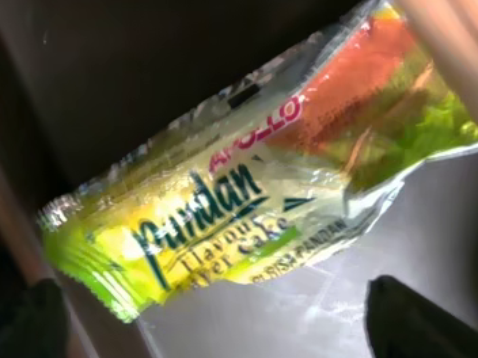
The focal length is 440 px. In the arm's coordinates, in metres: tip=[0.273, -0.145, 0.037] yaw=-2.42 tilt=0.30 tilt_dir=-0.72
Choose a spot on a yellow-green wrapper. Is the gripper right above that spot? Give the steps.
Yellow-green wrapper: at (265, 182)
Where the gripper would land: (213, 241)
Offset right in the picture ≈ 0.014 m
Offset up in the picture ≈ 0.018 m
Picture right, in the arm's axes = (cos(yaw), sin(yaw)) = (cos(-2.42), sin(-2.42)) = (-0.751, -0.661)
Picture up, in the arm's axes = (-sin(yaw), cos(yaw)) = (0.661, -0.751)
Move = offset right · picture right + offset up · picture up = 0.014 · (-0.751, -0.661) + 0.018 · (0.661, -0.751) = (0.001, -0.023) m
New position = tip + move = (0.273, -0.145) + (0.001, -0.023) = (0.274, -0.168) m
Length of the move = √(0.001² + (-0.023)²) = 0.023 m
Lined up (within 0.02 m)? 0.023 ≥ 0.02, so no
